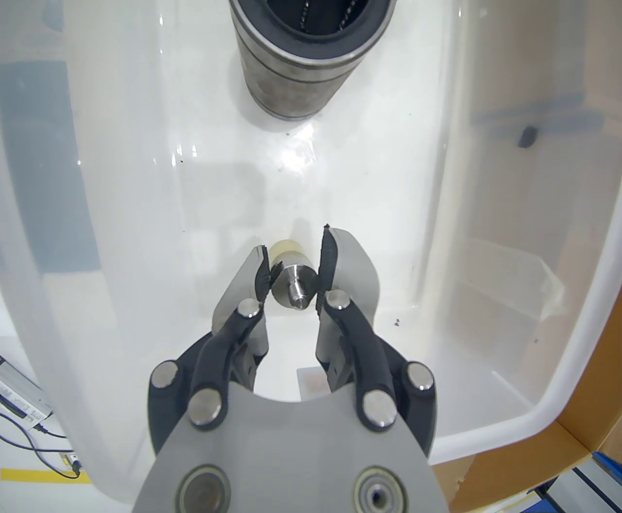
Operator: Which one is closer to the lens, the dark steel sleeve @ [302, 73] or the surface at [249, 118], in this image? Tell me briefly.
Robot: Looks like the dark steel sleeve @ [302, 73].
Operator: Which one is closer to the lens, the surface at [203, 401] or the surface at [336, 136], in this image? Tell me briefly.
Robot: Looks like the surface at [203, 401].
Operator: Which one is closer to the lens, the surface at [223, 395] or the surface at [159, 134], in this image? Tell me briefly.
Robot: Looks like the surface at [223, 395].
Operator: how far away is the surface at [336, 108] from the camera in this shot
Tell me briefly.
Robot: 13.5 centimeters, roughly.
